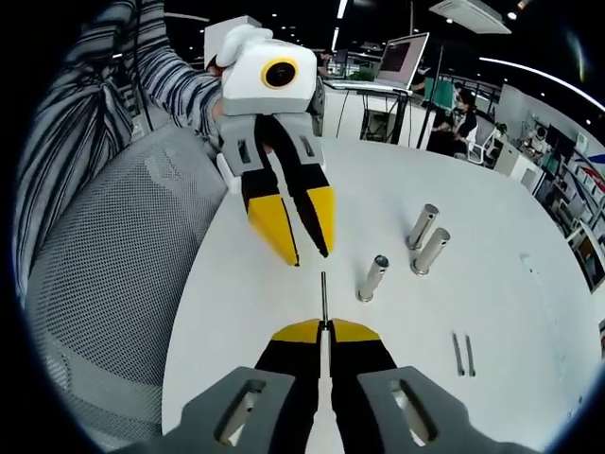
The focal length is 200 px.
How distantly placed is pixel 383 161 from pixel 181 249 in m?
0.456

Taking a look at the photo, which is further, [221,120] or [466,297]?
[466,297]

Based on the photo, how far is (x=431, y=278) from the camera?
0.219 m

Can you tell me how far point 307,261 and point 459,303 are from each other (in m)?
0.203

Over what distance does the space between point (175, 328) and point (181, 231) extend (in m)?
0.142

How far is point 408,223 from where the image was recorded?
0.290 meters

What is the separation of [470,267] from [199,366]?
364mm

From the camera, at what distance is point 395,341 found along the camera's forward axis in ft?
0.543

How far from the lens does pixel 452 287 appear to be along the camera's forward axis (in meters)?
0.209

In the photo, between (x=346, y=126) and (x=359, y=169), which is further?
(x=346, y=126)

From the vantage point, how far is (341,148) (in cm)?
48.6

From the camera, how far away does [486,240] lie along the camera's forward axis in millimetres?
272

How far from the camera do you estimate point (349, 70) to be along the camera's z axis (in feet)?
10.474

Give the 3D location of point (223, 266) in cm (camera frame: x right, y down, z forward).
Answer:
(-11.0, 4.2, 22.1)

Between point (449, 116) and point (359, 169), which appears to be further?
point (449, 116)

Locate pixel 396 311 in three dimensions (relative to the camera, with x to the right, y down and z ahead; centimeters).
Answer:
(8.8, 8.6, 19.0)

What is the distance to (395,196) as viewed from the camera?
1.117 feet
